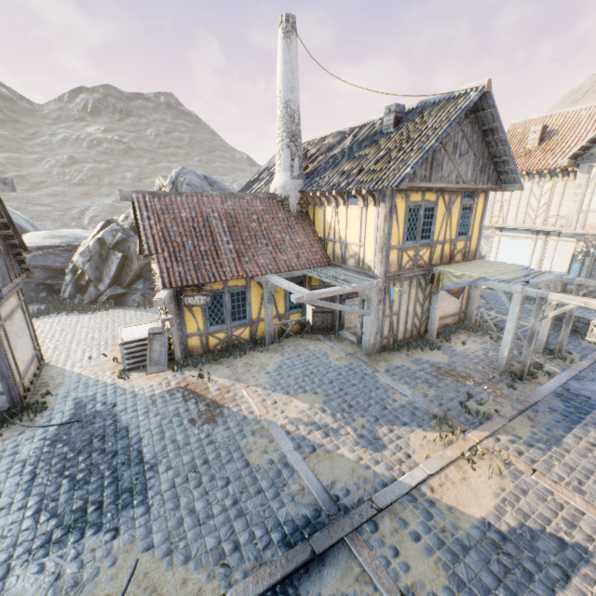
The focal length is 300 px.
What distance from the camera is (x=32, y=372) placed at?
31.0 ft

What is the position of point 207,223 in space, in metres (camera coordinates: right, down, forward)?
(-3.33, -2.72, 10.93)

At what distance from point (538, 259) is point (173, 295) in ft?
62.4

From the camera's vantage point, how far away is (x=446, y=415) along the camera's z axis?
7.80 metres

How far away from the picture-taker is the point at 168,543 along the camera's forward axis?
505 centimetres

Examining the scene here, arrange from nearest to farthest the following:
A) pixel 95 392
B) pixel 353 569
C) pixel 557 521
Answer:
pixel 353 569
pixel 557 521
pixel 95 392

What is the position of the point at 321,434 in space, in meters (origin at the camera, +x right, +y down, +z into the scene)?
(0.59, 3.38, 7.39)

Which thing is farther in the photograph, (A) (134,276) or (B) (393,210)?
(A) (134,276)

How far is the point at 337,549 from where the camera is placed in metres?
4.97

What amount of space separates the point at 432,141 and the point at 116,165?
77535 millimetres

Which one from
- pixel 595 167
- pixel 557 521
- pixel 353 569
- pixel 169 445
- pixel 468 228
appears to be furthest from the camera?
pixel 595 167

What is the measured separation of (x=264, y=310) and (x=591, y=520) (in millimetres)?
9751

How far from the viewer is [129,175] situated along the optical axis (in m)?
63.5

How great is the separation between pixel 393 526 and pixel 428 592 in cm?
97

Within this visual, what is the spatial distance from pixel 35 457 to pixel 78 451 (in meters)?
0.87

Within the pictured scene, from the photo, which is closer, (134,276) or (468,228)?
(468,228)

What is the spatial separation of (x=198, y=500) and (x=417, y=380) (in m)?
7.03

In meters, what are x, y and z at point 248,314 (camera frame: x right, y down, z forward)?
(-1.92, 0.63, 11.48)

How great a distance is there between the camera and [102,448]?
7000mm

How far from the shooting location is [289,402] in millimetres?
8547

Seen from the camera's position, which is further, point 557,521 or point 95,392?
point 95,392

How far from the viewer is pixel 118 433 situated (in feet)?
24.4

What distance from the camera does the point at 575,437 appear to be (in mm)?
7258
